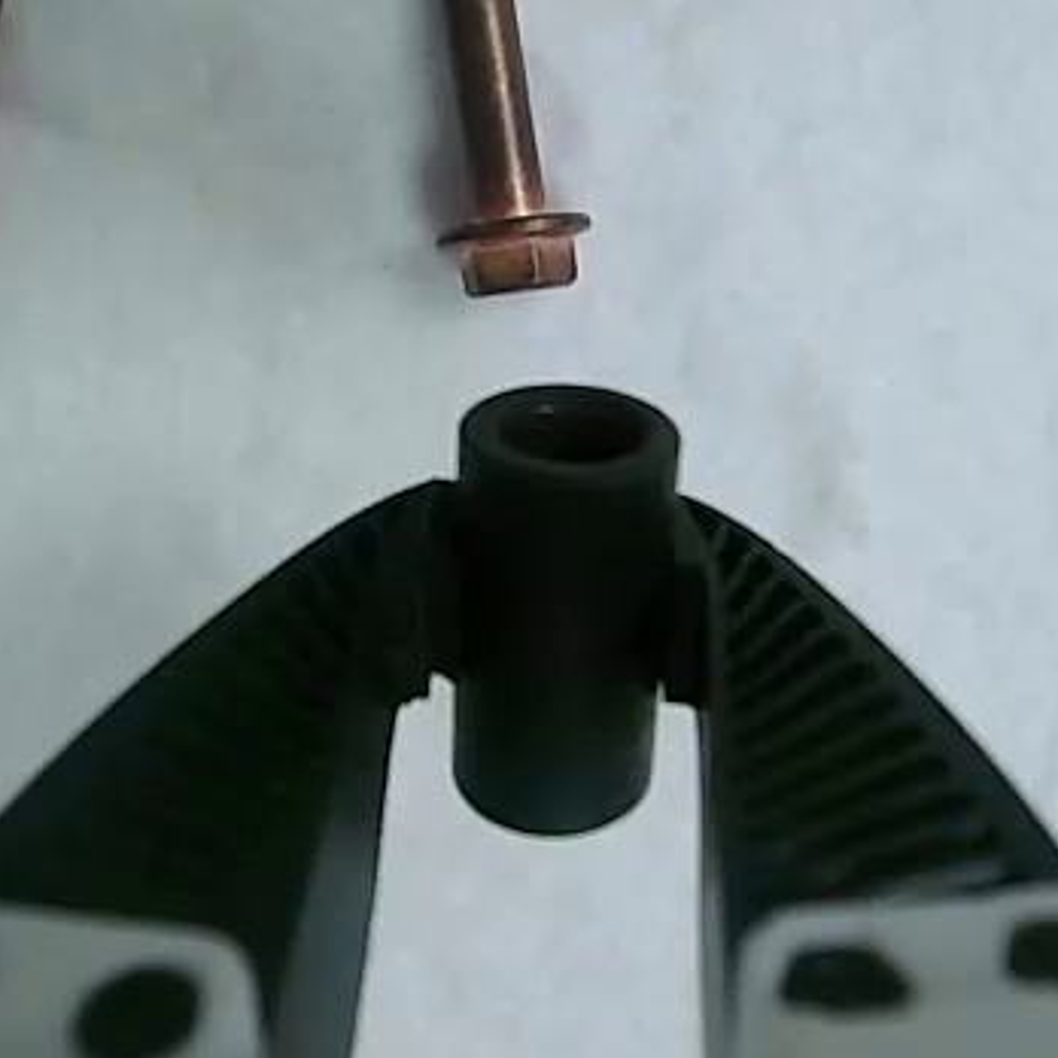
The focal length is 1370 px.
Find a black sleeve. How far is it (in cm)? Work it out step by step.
Location: (563, 646)
Edges: (570, 387), (570, 834)
Apparent size = 834 - 387 = 447 px
Actual size ≈ 4.4 cm
Distance from the camera = focal length · actual size / apparent size = 1370 · 4.4 / 447 = 13.5 cm
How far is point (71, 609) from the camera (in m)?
0.191
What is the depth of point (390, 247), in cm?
19.1
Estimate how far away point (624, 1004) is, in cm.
20.1
